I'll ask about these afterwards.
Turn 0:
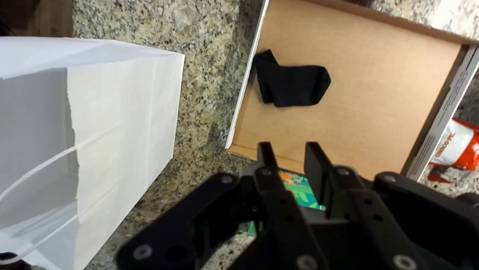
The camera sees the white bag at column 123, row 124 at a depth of 13 in.
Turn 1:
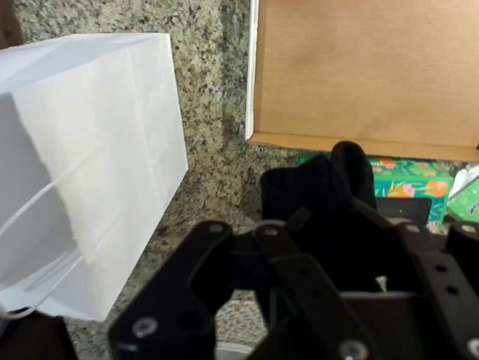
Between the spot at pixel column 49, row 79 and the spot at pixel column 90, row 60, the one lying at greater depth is the spot at pixel column 90, row 60.
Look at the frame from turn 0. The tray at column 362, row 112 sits 22 in from the camera.
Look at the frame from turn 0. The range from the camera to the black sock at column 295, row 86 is 22 in.
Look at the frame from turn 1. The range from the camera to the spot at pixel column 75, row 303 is 14 in.
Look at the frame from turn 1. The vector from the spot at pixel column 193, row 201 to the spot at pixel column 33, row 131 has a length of 16 in.
